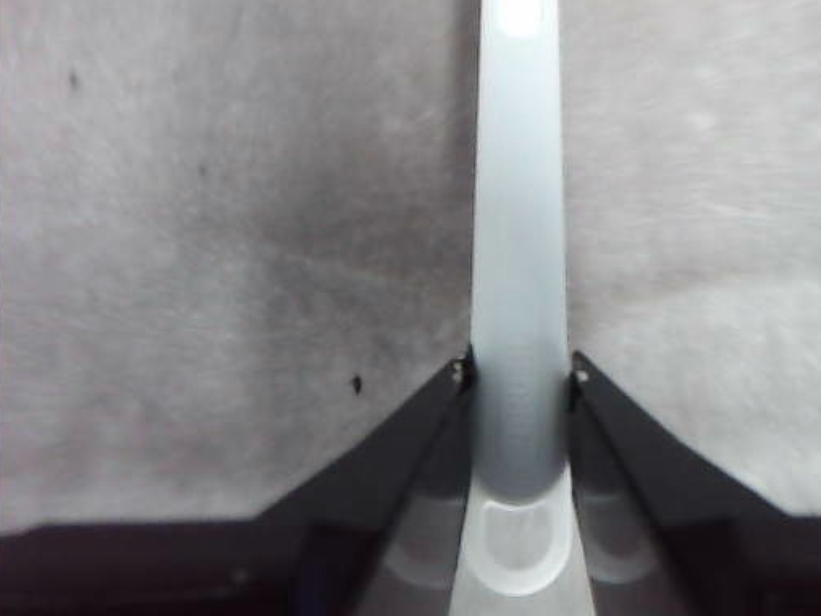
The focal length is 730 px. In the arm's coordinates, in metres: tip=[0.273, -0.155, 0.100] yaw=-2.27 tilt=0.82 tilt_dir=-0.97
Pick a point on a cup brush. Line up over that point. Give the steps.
Cup brush: pixel (519, 212)
Where the gripper would land: (519, 377)
Error right in the picture ≈ -0.005 m
Error up in the picture ≈ 0.023 m
Picture right, in the arm's axes = (cos(yaw), sin(yaw)) = (cos(-2.27), sin(-2.27)) = (-0.644, -0.765)
Picture up, in the arm's axes = (-sin(yaw), cos(yaw)) = (0.765, -0.644)
Move = error right * picture right + error up * picture up = -0.005 * (-0.644, -0.765) + 0.023 * (0.765, -0.644) = (0.021, -0.011) m
New position = tip + move = (0.273, -0.155) + (0.021, -0.011) = (0.294, -0.166) m
Length of the move = sqrt(0.021^2 + (-0.011)^2) = 0.024 m
Lined up before moving (within 0.02 m)? 0.024 >= 0.02, so no
